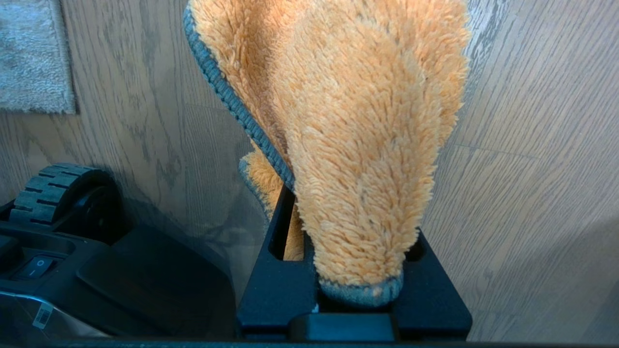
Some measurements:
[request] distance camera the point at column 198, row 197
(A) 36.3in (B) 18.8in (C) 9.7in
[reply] B
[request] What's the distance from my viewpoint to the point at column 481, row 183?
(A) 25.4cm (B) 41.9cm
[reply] B
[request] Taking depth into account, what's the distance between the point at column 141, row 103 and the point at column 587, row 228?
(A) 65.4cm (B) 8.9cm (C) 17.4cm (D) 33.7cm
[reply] A
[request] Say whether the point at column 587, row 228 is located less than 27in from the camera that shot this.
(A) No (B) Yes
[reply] B
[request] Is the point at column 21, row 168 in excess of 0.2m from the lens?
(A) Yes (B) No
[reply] A
